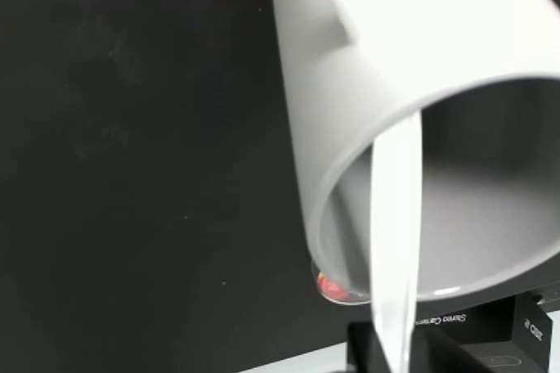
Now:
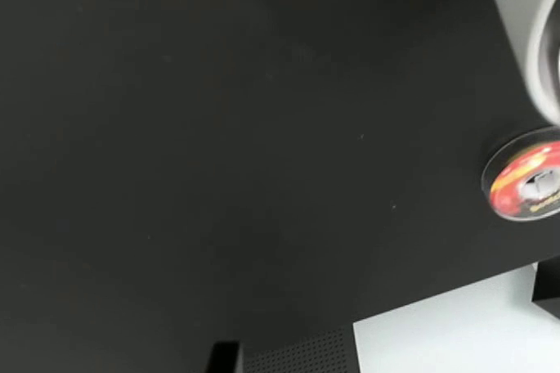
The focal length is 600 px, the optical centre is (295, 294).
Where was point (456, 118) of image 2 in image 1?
[284, 207]
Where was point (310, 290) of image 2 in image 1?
[137, 357]
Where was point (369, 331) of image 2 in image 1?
out of view
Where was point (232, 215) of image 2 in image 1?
[42, 284]
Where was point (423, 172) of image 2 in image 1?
[253, 253]
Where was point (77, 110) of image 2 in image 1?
out of view
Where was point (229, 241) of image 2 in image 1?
[40, 309]
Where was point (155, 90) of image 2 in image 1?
out of view
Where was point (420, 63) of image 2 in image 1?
[245, 154]
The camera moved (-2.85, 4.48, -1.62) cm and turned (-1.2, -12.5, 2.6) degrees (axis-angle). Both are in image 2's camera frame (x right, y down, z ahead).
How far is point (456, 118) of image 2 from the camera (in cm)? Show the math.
Match in image 1: (284, 207)
Lens distortion: small
Without the rotation = (284, 207) rotated by (1.2, 12.5, -2.6) degrees = (412, 190)
Parallax in y = 190 - 118 = 72 px
Pixels from centre = 190 - 294 = -104 px
Depth = (focal length · move down - pixels from centre · move ahead) / parallax = (600 · 4.48 - (-104) · (-1.62)) / 72 = (2688 - 168.48) / 72 = 2519.52 / 72 = 35.0 cm
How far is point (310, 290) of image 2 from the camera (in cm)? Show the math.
Match in image 1: (137, 357)
Lens distortion: small
Without the rotation = (137, 357) rotated by (1.2, 12.5, -2.6) degrees = (274, 346)
Parallax in y = 346 - 290 = 56 px
Pixels from centre = 346 - 294 = 52 px
Depth = (focal length · move down - pixels from centre · move ahead) / parallax = (600 · 4.48 - 52 · (-1.62)) / 56 = (2688 - (-84.24)) / 56 = 2772.24 / 56 = 49.5 cm
